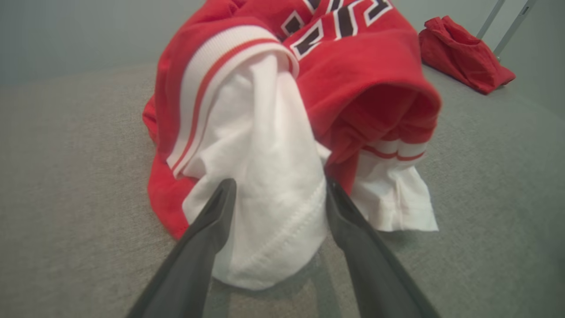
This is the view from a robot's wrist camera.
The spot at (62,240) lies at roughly 11.5 cm from the camera.
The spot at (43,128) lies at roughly 17.3 cm from the camera.
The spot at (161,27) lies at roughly 50.4 cm from the camera.
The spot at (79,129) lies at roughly 17.6 cm from the camera.
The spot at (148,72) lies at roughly 25.9 cm from the camera.
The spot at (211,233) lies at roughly 7.5 cm from the camera.
